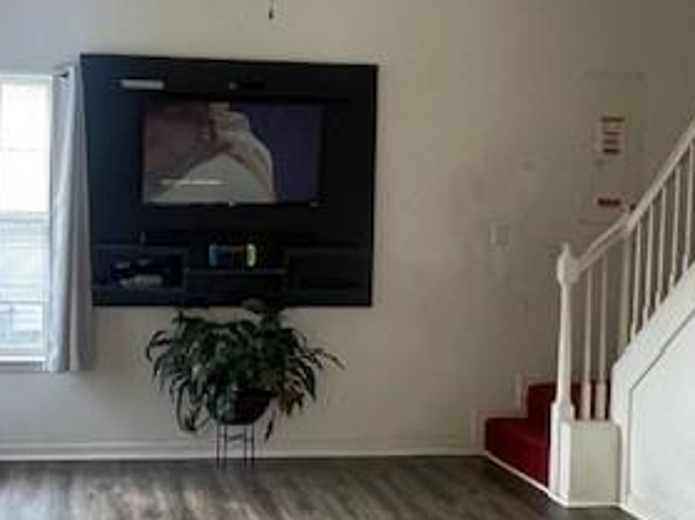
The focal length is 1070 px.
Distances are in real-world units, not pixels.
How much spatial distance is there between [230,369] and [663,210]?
88.5 inches

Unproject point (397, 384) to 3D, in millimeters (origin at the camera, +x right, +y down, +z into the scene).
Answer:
(278, 719, 6223)

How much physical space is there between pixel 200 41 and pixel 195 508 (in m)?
2.54

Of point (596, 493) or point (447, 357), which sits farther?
point (447, 357)

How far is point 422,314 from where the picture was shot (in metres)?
6.24

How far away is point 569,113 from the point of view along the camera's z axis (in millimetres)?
6426

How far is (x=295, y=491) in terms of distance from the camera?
5.34m

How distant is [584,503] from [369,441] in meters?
1.37

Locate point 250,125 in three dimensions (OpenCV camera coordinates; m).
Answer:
(-0.54, -0.75, 5.89)

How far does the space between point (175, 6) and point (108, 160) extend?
93 centimetres

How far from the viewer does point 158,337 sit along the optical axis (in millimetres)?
5841

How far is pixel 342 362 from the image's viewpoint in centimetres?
613

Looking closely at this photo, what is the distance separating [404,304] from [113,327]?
1.67 metres

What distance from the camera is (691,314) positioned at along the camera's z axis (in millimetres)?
4749

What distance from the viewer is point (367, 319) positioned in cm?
616

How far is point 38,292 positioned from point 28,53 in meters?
1.30

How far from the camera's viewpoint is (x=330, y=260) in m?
6.05

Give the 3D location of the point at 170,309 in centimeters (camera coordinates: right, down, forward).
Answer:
(-99, 28, 586)

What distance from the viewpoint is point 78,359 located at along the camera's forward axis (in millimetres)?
5556

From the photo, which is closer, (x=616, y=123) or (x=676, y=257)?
(x=676, y=257)
